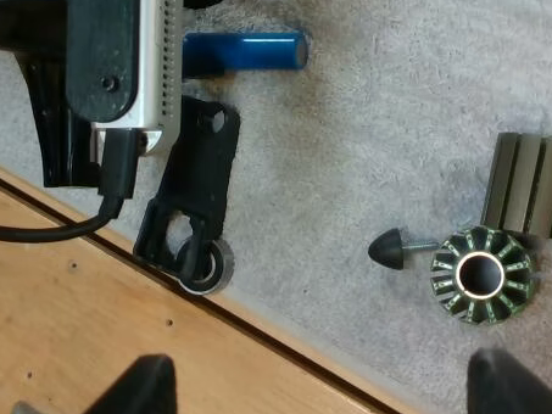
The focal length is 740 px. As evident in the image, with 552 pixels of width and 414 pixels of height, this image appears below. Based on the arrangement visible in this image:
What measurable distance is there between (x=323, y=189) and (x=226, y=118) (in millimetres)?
62

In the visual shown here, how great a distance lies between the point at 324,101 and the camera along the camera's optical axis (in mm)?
369

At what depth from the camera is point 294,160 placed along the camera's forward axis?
374 mm

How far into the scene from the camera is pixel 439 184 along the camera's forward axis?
34.5 cm

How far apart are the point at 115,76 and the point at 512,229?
0.169 metres

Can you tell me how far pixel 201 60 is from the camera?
378 mm

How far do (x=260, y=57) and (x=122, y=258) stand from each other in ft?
0.456

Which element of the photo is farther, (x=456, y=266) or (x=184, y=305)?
(x=184, y=305)

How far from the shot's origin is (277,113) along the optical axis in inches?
14.90

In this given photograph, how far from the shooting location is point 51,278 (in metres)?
0.427

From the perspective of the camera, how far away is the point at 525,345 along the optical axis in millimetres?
327

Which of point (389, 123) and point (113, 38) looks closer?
point (113, 38)

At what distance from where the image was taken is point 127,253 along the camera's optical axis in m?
0.417

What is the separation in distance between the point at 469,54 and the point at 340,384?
0.168 m

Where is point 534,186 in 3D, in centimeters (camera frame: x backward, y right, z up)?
(-30.3, 10.5, 0.8)

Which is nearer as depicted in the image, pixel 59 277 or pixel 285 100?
pixel 285 100

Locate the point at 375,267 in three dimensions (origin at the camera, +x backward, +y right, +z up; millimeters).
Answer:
(-355, 48, -29)
